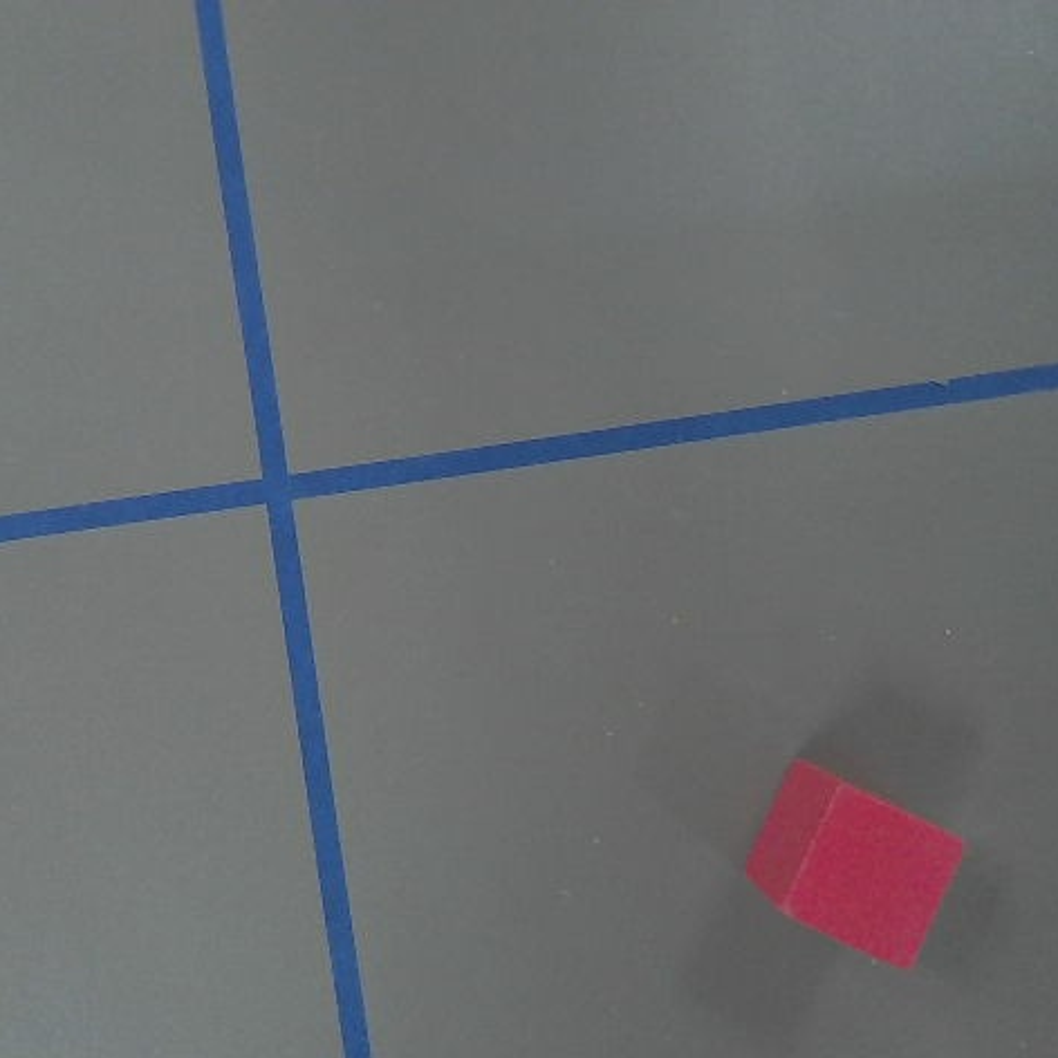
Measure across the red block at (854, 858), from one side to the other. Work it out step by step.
Actual size ≈ 4.9 cm
Edges: (820, 931), (881, 802)
Apparent size = √((881 - 820)² + (931 - 802)²) = 143 px
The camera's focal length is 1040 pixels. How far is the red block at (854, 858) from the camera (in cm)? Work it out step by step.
Distance = focal length · actual size / apparent size = 1040 · 4.9 / 143 = 35.6 cm
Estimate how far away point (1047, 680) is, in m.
0.413
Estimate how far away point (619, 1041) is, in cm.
40.5
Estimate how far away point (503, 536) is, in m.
0.409
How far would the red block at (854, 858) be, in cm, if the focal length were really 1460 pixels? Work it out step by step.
Distance = focal length · actual size / apparent size = 1460 · 4.9 / 143 = 50.0 cm
